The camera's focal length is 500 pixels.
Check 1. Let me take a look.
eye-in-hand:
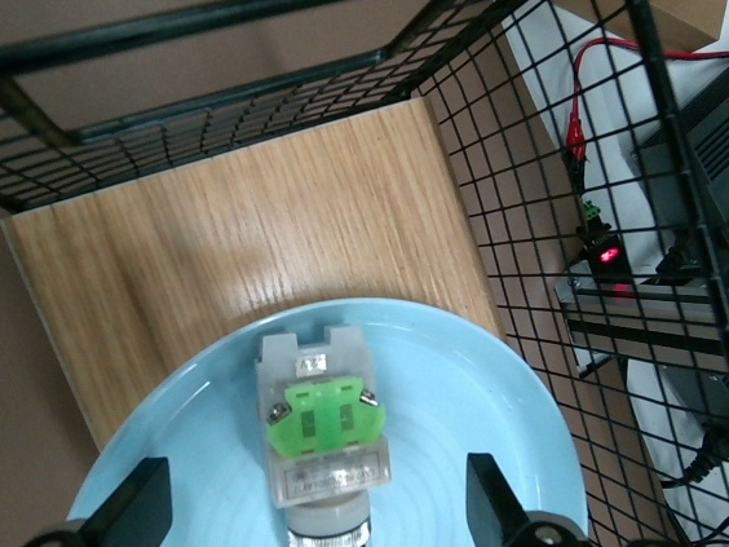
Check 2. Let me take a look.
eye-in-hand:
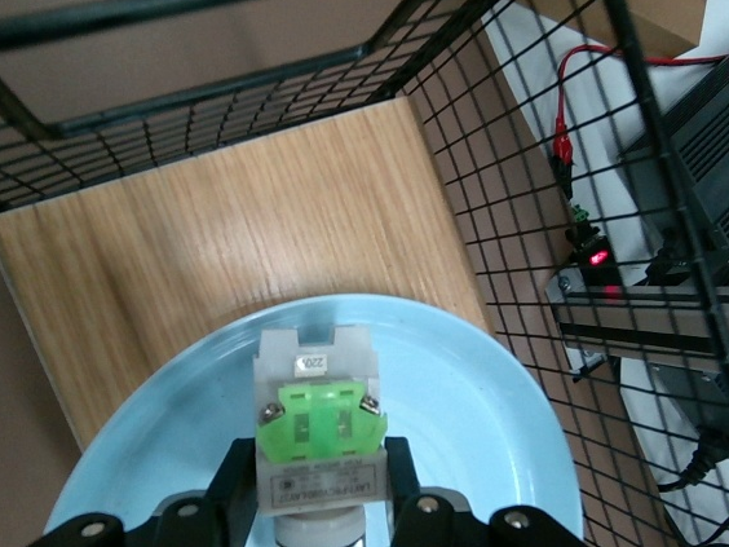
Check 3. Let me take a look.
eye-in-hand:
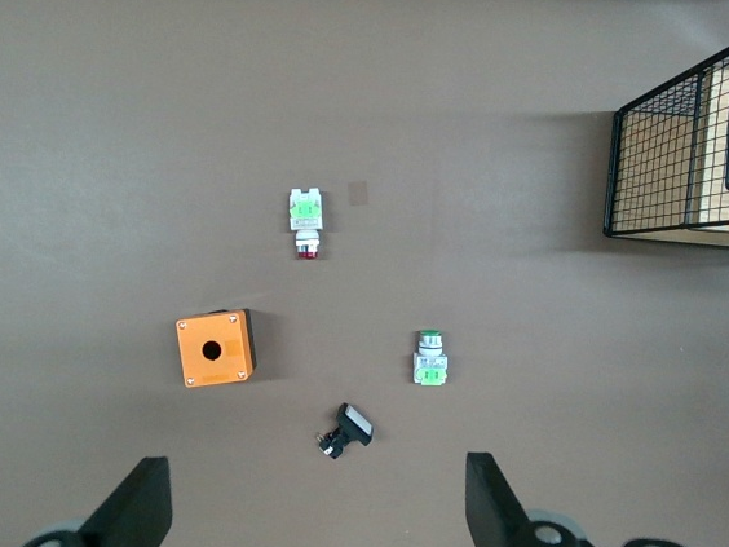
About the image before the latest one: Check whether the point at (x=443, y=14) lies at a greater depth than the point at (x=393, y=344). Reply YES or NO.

NO

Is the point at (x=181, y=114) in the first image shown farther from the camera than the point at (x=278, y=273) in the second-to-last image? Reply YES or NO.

NO

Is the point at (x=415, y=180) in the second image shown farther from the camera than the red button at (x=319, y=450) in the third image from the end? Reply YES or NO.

YES

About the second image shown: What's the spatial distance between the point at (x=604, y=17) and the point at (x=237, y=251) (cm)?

about 38.7 cm

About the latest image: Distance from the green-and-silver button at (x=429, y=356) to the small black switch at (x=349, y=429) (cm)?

about 13.1 cm

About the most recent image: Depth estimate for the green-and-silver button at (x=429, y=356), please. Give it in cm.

about 60.5 cm

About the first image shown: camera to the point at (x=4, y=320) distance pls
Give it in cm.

about 28.4 cm

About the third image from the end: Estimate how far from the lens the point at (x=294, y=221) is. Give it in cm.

about 17.9 cm

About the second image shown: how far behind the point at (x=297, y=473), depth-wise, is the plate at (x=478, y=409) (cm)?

about 5.1 cm

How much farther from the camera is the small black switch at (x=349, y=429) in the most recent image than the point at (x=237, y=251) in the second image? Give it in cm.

42.7 cm

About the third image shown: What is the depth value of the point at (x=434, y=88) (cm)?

about 61.6 cm

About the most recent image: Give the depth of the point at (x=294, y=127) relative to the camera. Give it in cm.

about 61.1 cm

